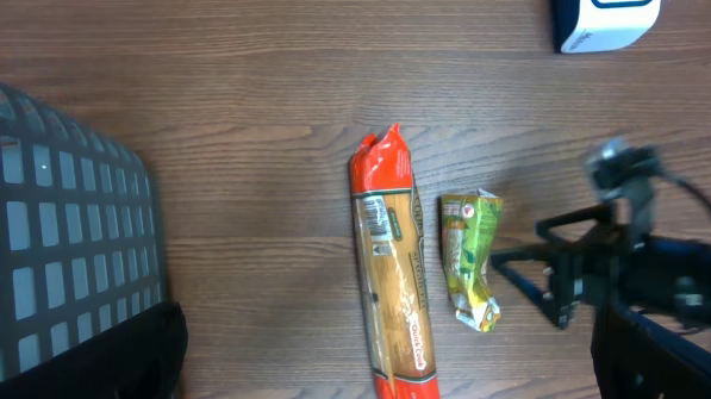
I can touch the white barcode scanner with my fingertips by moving 23 centimetres right, 7 centimetres up and 37 centimetres forward.
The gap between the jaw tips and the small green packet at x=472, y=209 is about 30 centimetres.
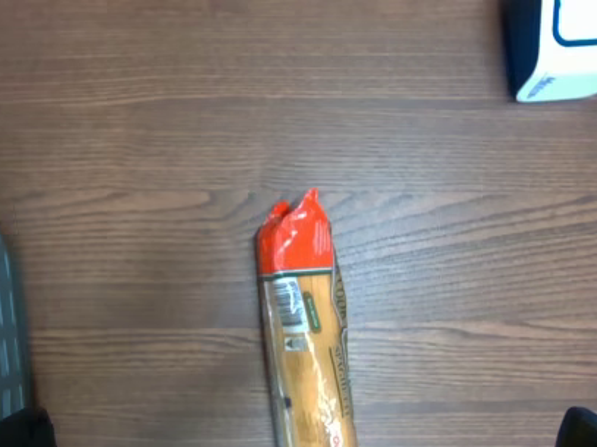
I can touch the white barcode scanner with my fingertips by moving 23 centimetres right, 7 centimetres up and 37 centimetres forward.
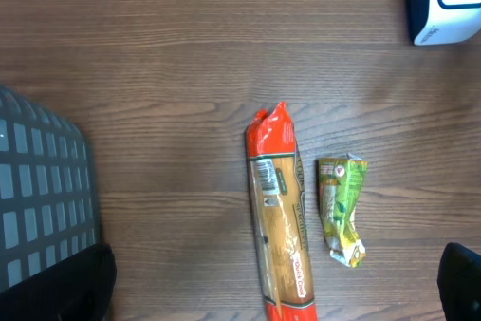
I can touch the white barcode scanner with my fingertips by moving 23 centimetres right, 7 centimetres up and 37 centimetres forward.
